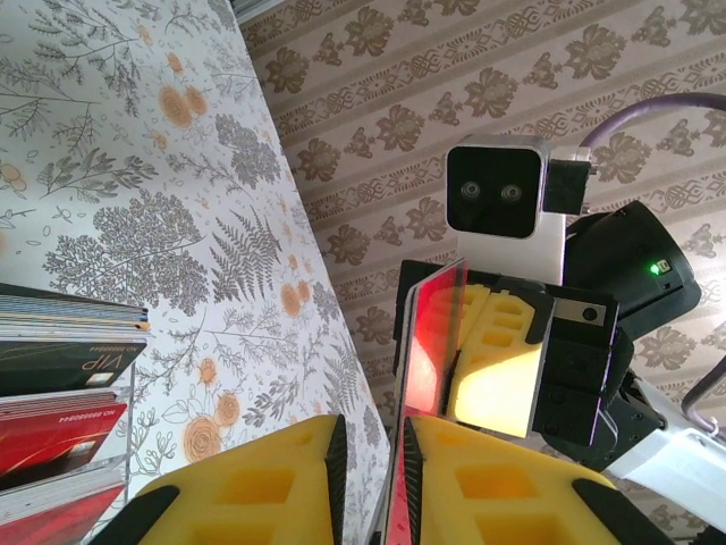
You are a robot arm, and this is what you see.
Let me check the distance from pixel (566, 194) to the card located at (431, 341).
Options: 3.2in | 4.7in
4.7in
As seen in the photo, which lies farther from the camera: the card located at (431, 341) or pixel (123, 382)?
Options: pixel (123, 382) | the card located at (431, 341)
pixel (123, 382)
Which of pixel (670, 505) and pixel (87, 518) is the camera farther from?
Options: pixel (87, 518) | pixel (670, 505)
pixel (670, 505)
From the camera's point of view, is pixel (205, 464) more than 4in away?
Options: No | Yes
No
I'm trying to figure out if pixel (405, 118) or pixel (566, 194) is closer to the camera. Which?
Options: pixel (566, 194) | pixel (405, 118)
pixel (566, 194)
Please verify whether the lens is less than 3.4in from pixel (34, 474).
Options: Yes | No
No
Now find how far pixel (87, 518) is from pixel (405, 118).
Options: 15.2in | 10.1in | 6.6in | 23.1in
23.1in
